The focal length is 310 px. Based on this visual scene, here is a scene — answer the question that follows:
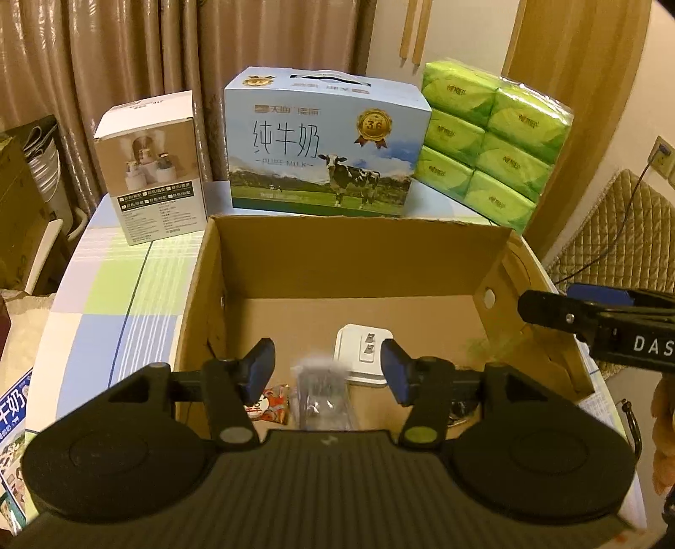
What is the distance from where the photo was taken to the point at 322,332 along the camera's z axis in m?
0.358

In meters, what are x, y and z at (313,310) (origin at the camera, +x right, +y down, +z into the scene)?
(-0.020, 0.049, 0.376)

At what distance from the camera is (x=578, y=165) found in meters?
0.642

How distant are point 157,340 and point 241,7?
1.187 metres

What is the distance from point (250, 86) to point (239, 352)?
0.327 meters

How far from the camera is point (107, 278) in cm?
36.7

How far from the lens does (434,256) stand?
34.5 cm

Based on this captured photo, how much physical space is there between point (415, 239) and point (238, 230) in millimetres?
181

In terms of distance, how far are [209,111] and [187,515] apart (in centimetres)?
139.3

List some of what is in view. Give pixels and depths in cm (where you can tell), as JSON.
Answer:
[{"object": "red-and-white snack wrapper", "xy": [272, 407], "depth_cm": 27.8}, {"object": "bench", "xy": [105, 295], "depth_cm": 34.9}, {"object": "blurred clear packet", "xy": [322, 392]}]

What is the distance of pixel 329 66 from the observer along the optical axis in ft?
3.653

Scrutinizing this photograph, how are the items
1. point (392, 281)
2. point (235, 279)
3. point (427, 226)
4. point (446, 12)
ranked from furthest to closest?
point (446, 12) → point (392, 281) → point (235, 279) → point (427, 226)

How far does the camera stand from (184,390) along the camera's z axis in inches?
3.46

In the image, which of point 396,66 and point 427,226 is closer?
point 427,226

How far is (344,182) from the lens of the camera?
44.8 cm

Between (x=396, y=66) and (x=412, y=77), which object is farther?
(x=396, y=66)

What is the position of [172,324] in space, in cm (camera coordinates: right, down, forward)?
(-18.8, 6.7, 34.2)

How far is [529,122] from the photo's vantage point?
15.00 inches
